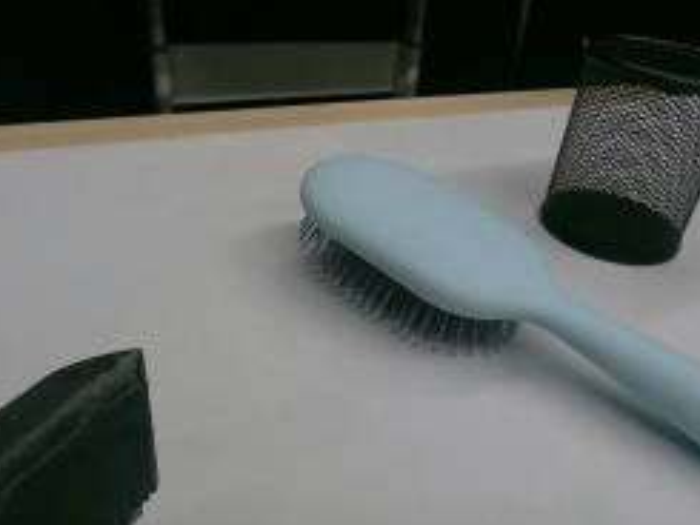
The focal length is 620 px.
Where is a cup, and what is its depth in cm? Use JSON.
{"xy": [664, 92], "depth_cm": 28.4}
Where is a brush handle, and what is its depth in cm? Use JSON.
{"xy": [695, 395], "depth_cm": 21.9}
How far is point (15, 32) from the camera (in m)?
1.270
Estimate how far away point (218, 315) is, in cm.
26.0
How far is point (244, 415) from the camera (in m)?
0.218
